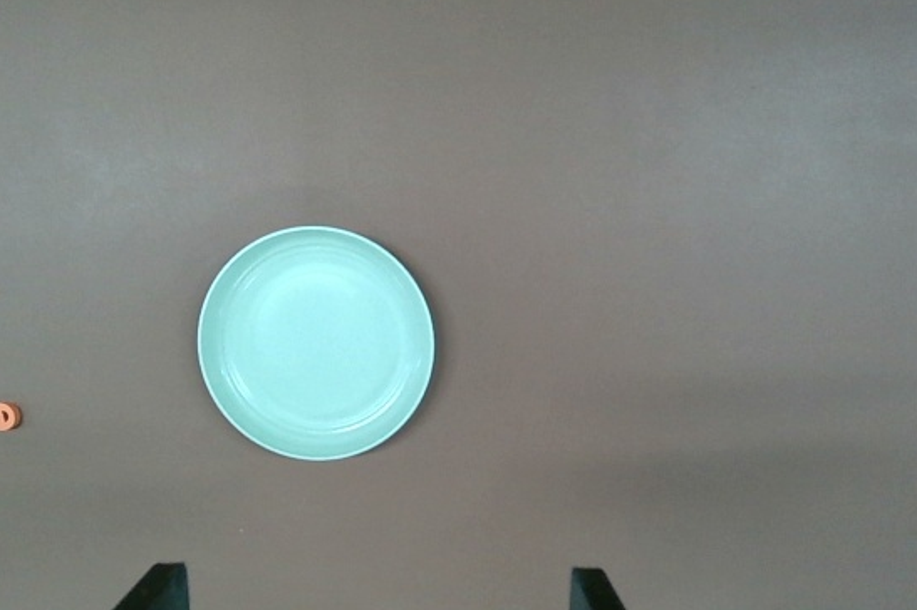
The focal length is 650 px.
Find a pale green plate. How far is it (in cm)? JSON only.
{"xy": [314, 330], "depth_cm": 56.3}
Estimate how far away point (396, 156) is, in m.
0.544
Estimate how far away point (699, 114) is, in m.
0.535
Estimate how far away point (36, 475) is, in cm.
59.2
